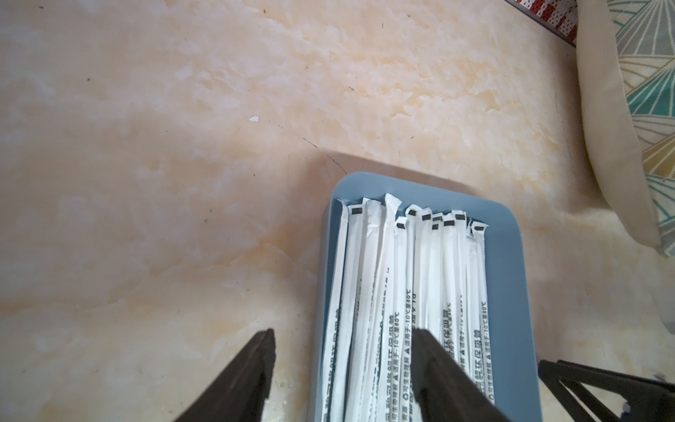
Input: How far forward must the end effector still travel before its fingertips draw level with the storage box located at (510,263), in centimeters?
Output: That'd be 11.5 cm.
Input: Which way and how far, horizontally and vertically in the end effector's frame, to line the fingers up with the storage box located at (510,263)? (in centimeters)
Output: Move the gripper 16.2 cm to the right and 5.7 cm down.
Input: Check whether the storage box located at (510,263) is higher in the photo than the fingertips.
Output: Yes.
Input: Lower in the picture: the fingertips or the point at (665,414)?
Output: The point at (665,414) is lower in the picture.
